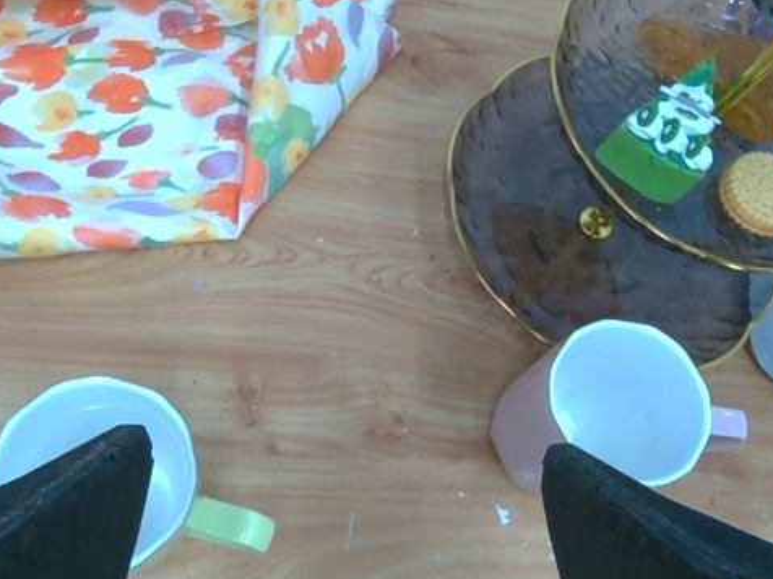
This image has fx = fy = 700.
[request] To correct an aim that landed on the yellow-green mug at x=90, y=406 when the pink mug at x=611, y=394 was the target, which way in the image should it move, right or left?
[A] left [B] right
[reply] [B] right
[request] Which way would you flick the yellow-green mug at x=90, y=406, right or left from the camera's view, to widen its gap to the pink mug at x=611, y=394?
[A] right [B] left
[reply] [B] left
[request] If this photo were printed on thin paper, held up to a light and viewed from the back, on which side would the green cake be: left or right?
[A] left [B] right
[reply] [A] left
